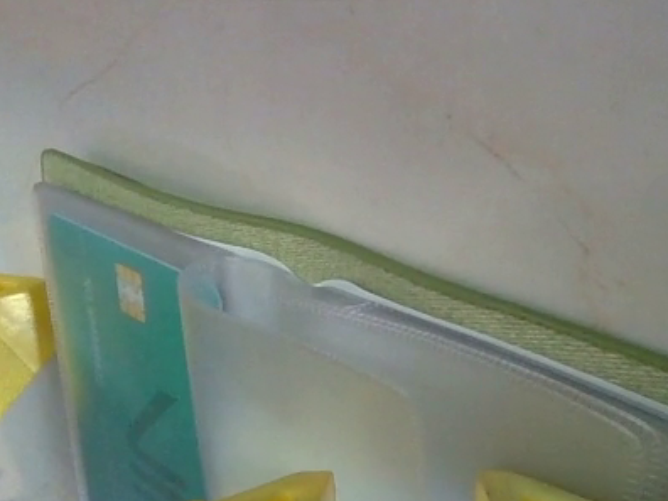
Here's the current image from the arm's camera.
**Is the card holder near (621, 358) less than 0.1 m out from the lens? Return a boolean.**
true

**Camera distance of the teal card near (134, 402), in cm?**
Around 15.0 cm.

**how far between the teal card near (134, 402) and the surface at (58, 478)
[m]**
About 0.114 m apart.

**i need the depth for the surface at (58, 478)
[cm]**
Approximately 24.0 cm.

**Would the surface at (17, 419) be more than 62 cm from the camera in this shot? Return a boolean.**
false

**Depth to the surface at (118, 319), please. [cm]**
The depth is 14.4 cm.

